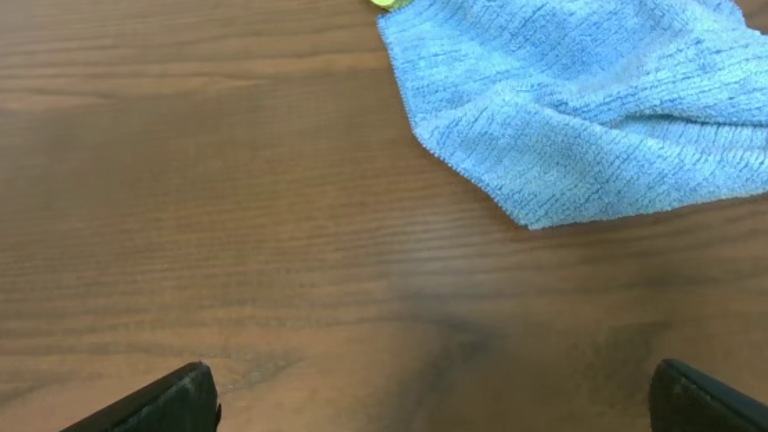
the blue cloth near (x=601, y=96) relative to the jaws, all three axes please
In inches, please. 3.3 to the right, 1.6 up and 6.0 forward
